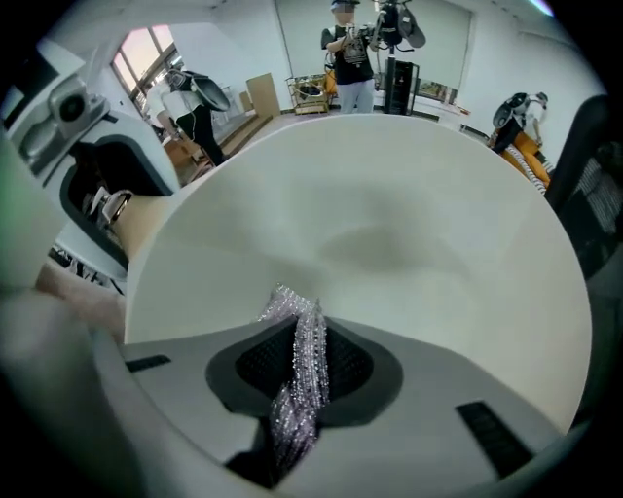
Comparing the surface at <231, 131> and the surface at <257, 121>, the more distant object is the surface at <257, 121>.
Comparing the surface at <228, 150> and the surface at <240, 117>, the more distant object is the surface at <240, 117>.
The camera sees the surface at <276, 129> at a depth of 2.25 meters.
